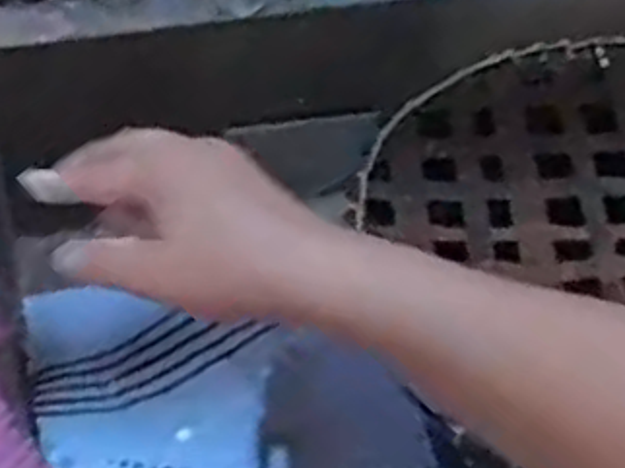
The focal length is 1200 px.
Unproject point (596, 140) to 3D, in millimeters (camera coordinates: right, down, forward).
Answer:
(168, -55, 698)

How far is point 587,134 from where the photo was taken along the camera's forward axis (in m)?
0.699

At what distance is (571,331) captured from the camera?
0.436 m

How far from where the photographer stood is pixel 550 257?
2.111 feet

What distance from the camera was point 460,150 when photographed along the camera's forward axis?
69.0cm

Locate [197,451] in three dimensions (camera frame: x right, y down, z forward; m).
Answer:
(-0.074, 0.140, 0.793)

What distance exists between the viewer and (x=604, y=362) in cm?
43.2

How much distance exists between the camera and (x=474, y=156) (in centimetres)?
68.9

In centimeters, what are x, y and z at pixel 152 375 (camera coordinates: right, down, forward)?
(-10.7, 9.5, 82.8)

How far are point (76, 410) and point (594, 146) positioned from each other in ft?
1.247

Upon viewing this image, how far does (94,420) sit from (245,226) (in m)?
0.383

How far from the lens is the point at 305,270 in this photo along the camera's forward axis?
1.489ft

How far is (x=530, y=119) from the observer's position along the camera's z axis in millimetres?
702

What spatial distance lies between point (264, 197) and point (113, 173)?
6.2 cm

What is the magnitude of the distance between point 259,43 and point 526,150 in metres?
0.250

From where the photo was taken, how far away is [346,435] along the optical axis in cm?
79.6
